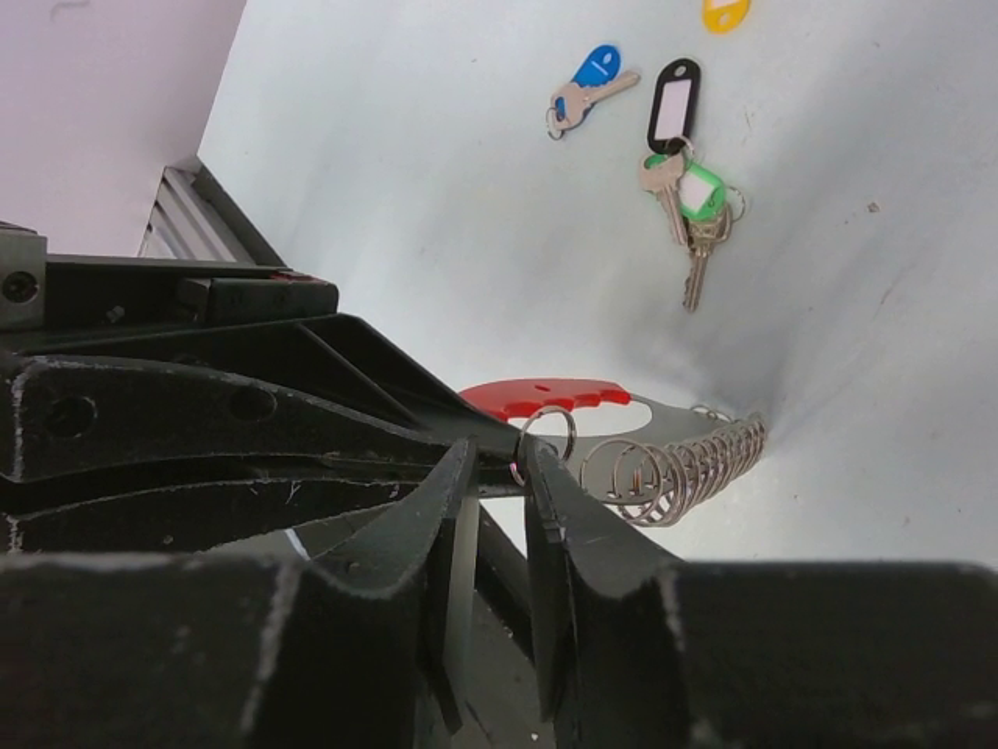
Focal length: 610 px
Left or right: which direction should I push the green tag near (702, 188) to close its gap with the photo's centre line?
left

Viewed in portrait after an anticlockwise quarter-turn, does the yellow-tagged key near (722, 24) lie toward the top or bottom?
top

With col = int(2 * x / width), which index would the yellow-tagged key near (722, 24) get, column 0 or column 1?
column 1

